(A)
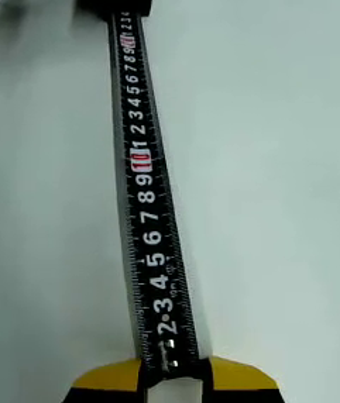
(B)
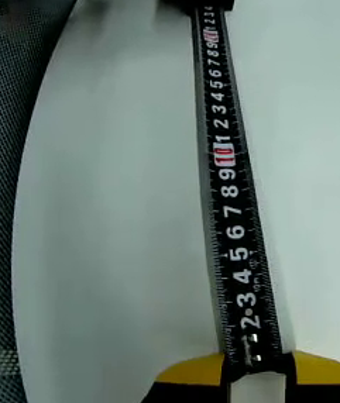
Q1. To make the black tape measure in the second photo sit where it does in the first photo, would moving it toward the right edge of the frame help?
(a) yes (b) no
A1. b

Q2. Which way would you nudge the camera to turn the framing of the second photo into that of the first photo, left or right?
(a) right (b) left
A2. a

